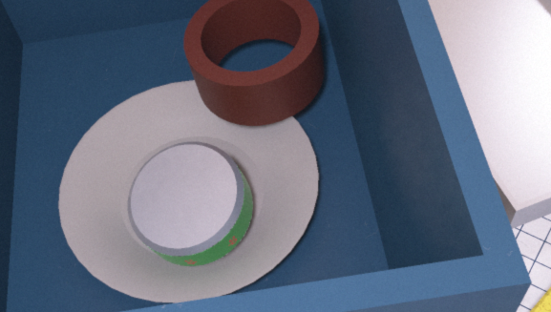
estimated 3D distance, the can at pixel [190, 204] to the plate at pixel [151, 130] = 10.8 cm
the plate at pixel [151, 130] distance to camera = 59.0 cm
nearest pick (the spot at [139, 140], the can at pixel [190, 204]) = The can at pixel [190, 204]
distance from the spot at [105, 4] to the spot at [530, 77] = 36.2 cm
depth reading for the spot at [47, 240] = 55.0 cm
